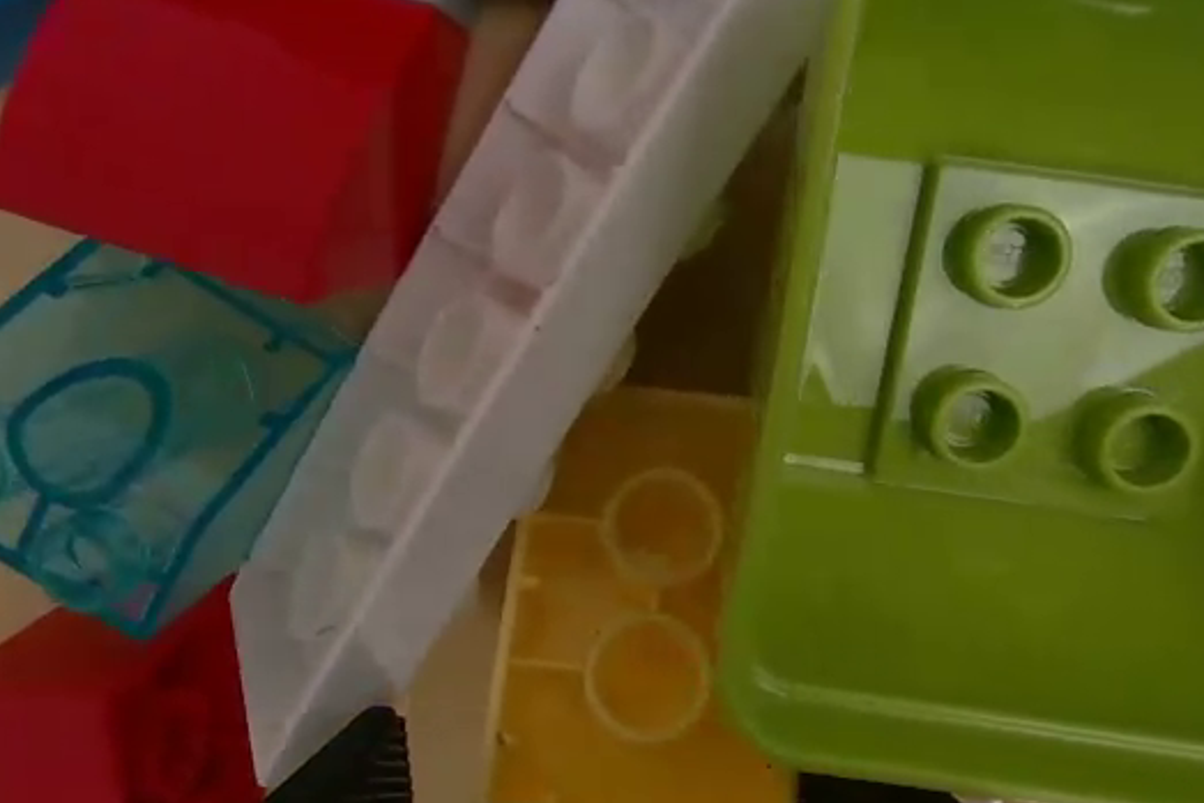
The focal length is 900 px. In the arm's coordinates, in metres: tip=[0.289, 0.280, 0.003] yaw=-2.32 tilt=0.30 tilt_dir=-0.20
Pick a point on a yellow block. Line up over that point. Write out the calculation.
Yellow block: pixel (613, 735)
Where the gripper would land: (604, 753)
Gap right in the picture ≈ 0.000 m
Gap up in the picture ≈ 0.003 m
Picture right, in the arm's axes = (cos(yaw), sin(yaw)) = (cos(-2.32), sin(-2.32)) = (-0.681, -0.732)
Picture up, in the arm's axes = (-sin(yaw), cos(yaw)) = (0.732, -0.681)
Move = gap right × picture right + gap up × picture up = 0.000 × (-0.681, -0.732) + 0.003 × (0.732, -0.681) = (0.002, -0.002) m
Goal = tip + move = (0.289, 0.280) + (0.002, -0.002) = (0.291, 0.278) m
Length of the move = √(0.002² + (-0.002)²) = 0.003 m
Lined up to begin with (within 0.02 m)? 0.003 < 0.02, so yes
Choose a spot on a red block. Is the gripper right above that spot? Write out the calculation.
Red block: pixel (229, 113)
Where the gripper would land: (604, 753)
Gap right in the picture ≈ -0.034 m
Gap up in the picture ≈ 0.065 m
Picture right, in the arm's axes = (cos(yaw), sin(yaw)) = (cos(-2.32), sin(-2.32)) = (-0.681, -0.732)
Picture up, in the arm's axes = (-sin(yaw), cos(yaw)) = (0.732, -0.681)
Move = gap right × picture right + gap up × picture up = -0.034 × (-0.681, -0.732) + 0.065 × (0.732, -0.681) = (0.071, -0.019) m
Goal = tip + move = (0.289, 0.280) + (0.071, -0.019) = (0.360, 0.261) m
Length of the move = √(0.071² + (-0.019)²) = 0.073 m
Lined up (within 0.02 m)? 0.073 ≥ 0.02, so no
